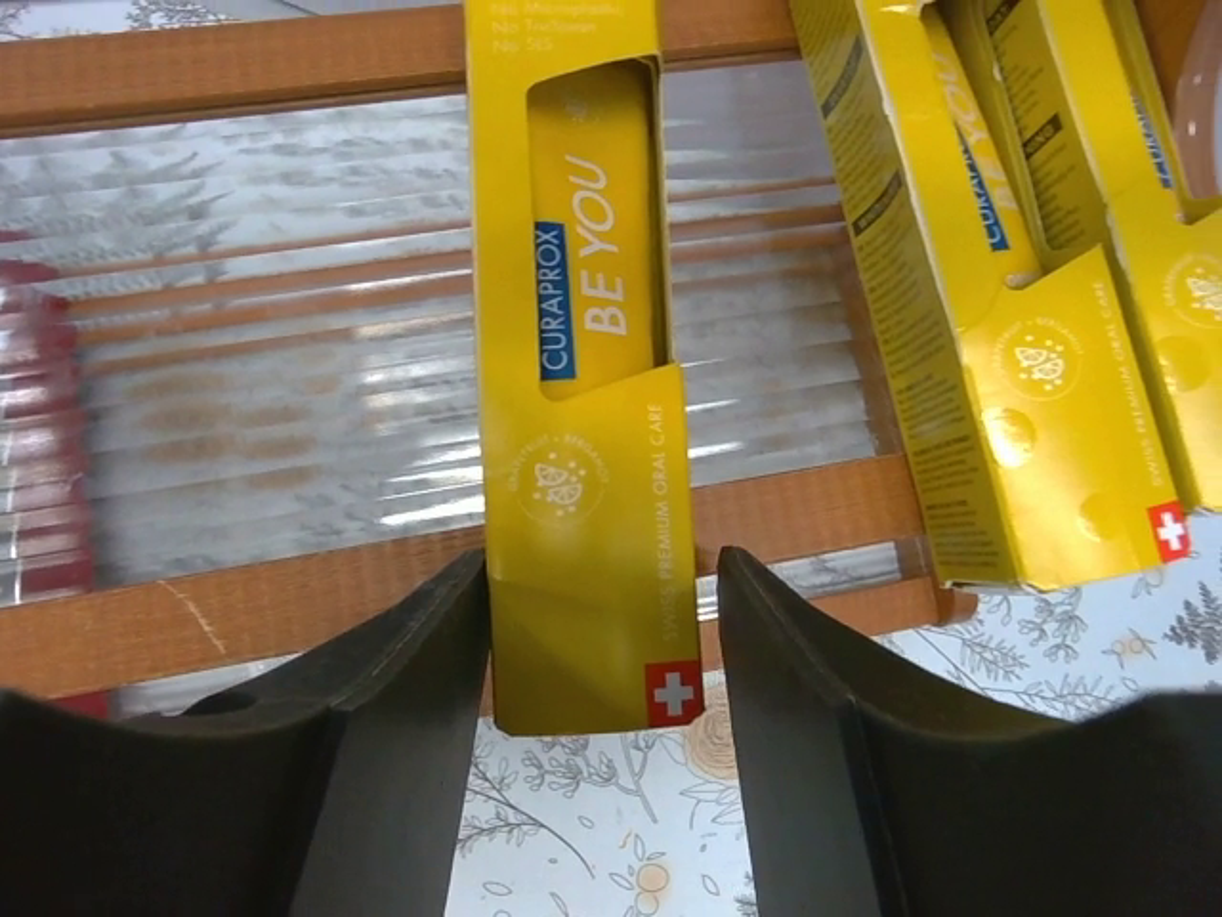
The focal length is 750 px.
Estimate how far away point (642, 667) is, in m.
0.137
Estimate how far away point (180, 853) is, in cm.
4.9
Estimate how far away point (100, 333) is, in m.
0.308
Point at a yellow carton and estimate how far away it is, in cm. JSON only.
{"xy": [1045, 491], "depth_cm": 13.8}
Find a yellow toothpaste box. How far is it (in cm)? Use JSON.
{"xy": [583, 428], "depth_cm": 13.9}
